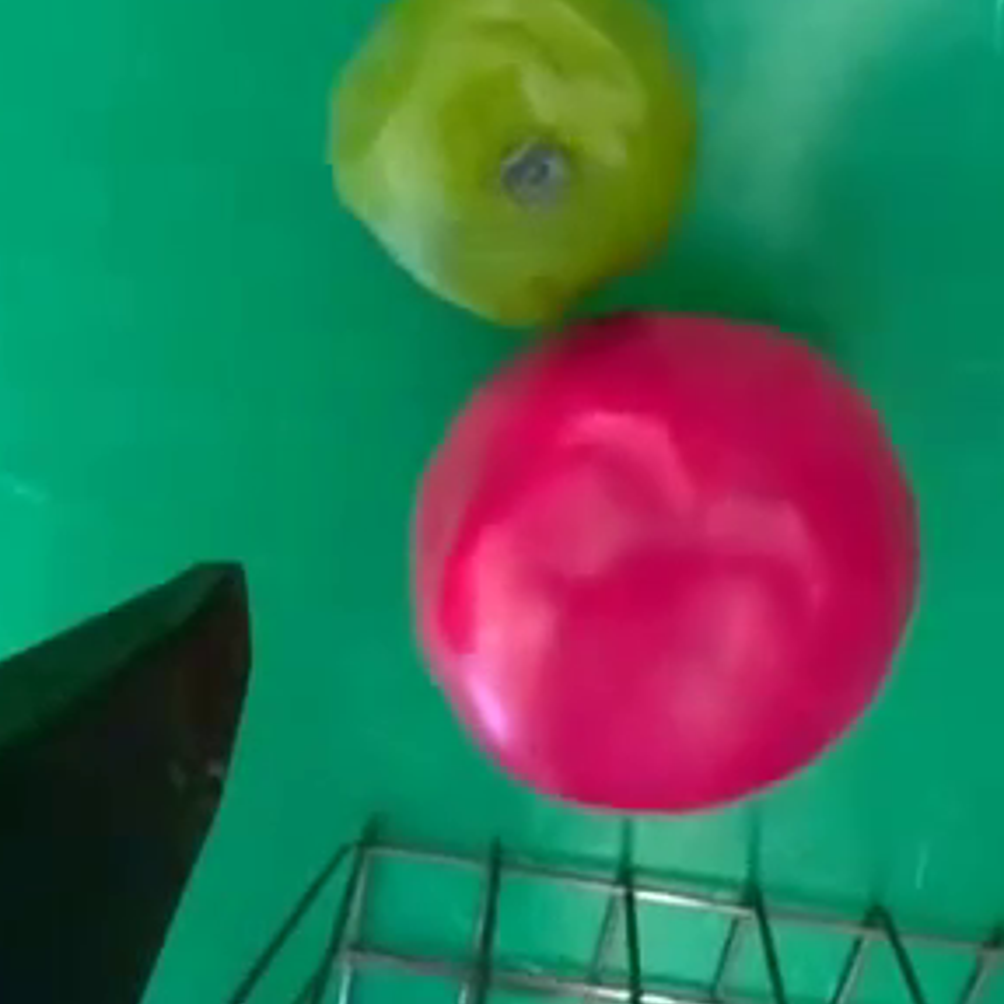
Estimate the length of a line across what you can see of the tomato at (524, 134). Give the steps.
Physical span ≈ 4.3 cm
Edge pixels: (392, 2), (647, 257)
Span in pixels = sqrt((647 - 392)^2 + (257 - 2)^2) = 361 px
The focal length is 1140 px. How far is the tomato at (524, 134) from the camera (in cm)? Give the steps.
Distance from the camera = focal length * physical span / span in pixels = 1140 * 4.3 / 361 = 13.6 cm
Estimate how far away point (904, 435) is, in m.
0.177
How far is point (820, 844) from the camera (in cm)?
20.8
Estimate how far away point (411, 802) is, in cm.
20.6
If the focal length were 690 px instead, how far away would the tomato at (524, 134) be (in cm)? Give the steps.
Distance from the camera = focal length * physical span / span in pixels = 690 * 4.3 / 361 = 8.2 cm
